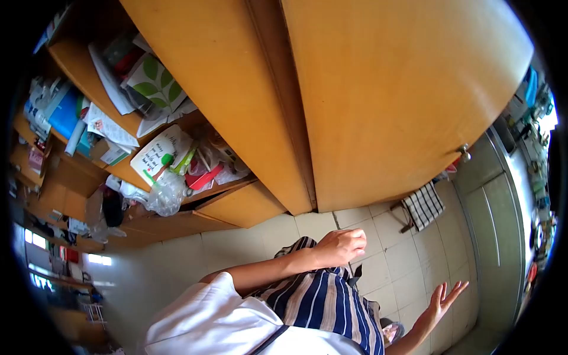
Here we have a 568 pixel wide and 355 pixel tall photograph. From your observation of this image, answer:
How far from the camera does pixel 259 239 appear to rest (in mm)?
1302

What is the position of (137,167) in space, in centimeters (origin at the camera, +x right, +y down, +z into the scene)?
(-72.5, -1.6, 68.1)

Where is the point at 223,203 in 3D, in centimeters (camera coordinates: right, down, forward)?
(-30.5, 16.6, 86.5)

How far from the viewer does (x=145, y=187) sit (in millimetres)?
750

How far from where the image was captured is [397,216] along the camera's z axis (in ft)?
4.091

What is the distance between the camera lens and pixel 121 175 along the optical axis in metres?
0.597

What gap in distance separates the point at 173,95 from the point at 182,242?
1.569m

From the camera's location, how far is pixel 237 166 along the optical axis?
75.1cm

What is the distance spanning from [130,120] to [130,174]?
0.394m

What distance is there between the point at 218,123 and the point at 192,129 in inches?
24.71

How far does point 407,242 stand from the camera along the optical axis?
1134 mm

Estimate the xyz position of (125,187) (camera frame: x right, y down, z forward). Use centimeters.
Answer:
(-79.5, 8.2, 64.4)

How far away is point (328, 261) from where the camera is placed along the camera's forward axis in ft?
1.068

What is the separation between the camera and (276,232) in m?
1.286

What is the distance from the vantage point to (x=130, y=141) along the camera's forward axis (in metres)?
0.415
